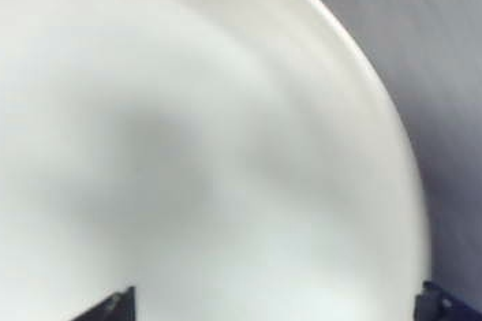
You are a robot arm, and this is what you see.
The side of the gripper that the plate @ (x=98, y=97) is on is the left.
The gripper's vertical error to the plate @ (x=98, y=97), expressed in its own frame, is 1in up.
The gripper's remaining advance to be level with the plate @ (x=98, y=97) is 4in.
